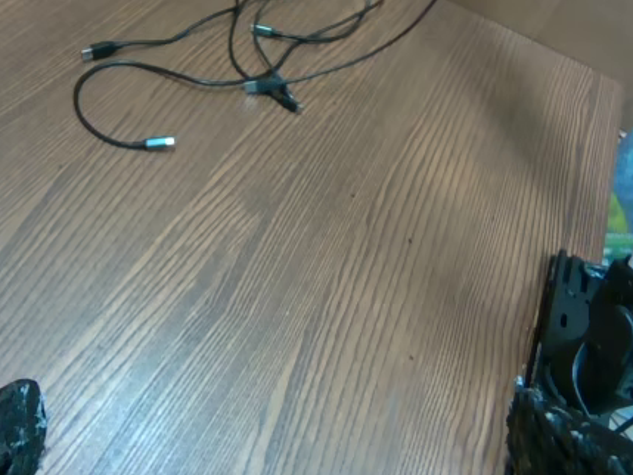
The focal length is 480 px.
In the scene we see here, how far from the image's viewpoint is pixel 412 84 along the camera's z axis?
65.6cm

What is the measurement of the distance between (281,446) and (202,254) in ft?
0.606

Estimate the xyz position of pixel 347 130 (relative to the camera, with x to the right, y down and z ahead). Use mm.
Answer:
(36, -129, 582)

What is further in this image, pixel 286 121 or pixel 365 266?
pixel 286 121

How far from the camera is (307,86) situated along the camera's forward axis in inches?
23.85

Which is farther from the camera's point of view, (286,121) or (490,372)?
(286,121)

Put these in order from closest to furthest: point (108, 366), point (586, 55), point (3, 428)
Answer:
point (3, 428) < point (108, 366) < point (586, 55)

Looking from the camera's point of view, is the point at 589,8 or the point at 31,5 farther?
the point at 589,8

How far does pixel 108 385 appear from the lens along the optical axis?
14.62 inches

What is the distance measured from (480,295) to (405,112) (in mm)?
255

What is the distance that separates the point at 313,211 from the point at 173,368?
21.3cm

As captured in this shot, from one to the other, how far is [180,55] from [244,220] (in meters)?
0.248

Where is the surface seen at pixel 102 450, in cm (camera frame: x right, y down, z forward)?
(-16.1, 16.1, 34.8)

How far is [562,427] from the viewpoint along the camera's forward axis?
3.16 inches

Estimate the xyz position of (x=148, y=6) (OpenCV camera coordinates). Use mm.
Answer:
(-221, -303, 613)

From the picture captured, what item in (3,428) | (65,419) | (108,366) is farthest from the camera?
(108,366)

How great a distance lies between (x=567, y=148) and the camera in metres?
0.665

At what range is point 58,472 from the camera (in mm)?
333

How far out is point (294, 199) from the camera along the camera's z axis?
51.0cm

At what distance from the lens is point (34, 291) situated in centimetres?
39.3

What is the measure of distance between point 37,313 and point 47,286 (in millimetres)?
25

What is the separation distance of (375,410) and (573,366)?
0.539 ft

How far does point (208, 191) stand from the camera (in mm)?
489
